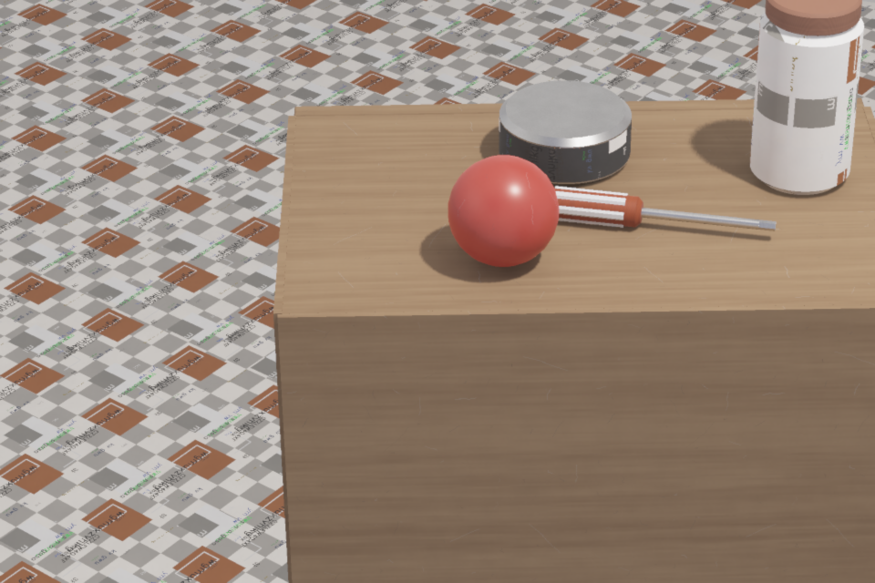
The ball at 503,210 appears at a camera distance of 1.41 m.
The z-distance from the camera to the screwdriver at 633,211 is 1.48 m.
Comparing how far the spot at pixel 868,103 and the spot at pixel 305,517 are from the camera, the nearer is the spot at pixel 305,517.
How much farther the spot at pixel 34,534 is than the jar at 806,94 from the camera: 2.04 m.
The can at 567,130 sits 1.52 m from the camera.
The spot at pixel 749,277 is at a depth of 1.44 m.
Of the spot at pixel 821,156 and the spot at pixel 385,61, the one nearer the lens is the spot at pixel 821,156.
